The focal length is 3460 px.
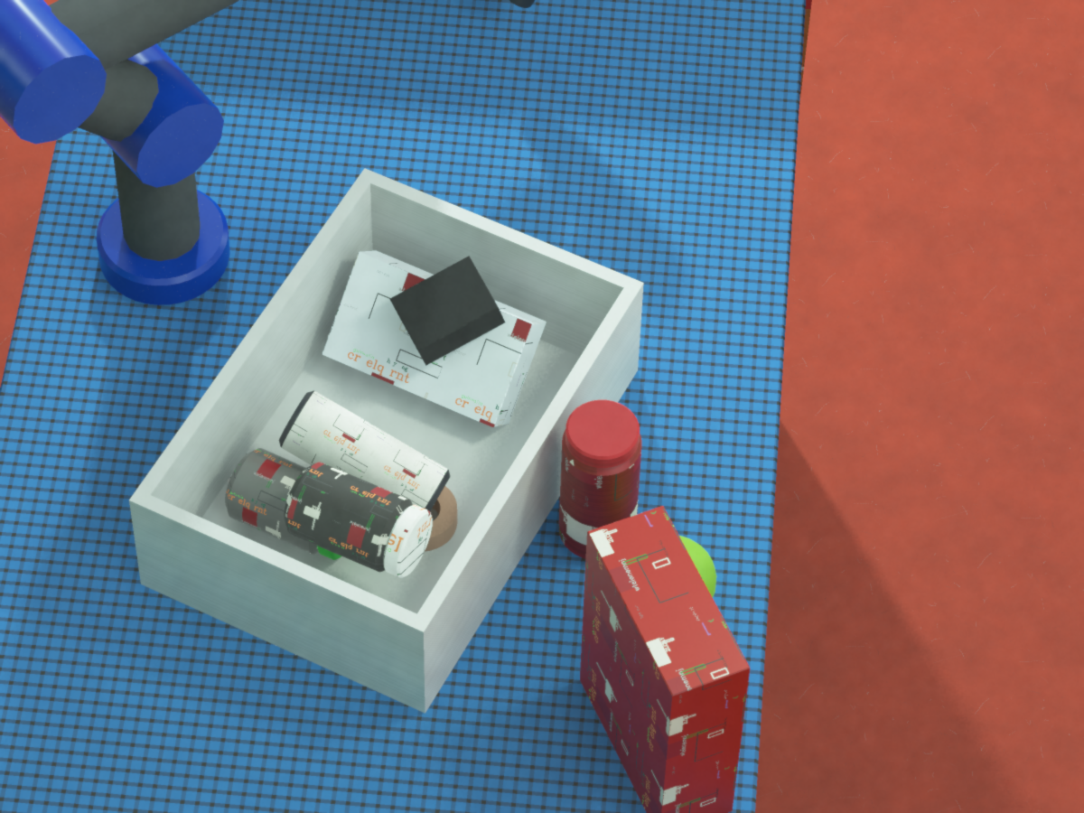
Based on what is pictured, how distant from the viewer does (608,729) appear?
2.710 m

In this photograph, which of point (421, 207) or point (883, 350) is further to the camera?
point (883, 350)

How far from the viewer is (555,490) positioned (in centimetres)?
283.0

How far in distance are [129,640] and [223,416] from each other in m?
0.193

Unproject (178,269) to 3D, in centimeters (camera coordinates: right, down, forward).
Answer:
(-30.8, -11.6, 293.9)

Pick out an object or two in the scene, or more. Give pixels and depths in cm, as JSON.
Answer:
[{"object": "jar", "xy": [598, 471], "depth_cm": 271.0}, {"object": "can", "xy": [361, 451], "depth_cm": 276.6}]

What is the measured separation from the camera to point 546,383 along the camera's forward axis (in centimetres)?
291.5

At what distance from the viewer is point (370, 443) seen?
9.084 feet

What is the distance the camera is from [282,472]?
278.2 centimetres

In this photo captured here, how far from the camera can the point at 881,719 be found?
365.0cm

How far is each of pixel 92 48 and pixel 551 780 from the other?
26.51 inches

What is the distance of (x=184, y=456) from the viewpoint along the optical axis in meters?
2.737

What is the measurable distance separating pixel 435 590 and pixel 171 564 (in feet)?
0.759

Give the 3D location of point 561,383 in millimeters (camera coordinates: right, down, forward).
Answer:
(16, -19, 2915)

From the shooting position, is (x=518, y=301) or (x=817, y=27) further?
(x=817, y=27)

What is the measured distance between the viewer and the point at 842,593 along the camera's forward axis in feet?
12.276

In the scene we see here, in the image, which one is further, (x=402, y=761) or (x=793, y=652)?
(x=793, y=652)

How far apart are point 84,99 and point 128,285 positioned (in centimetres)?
28.4
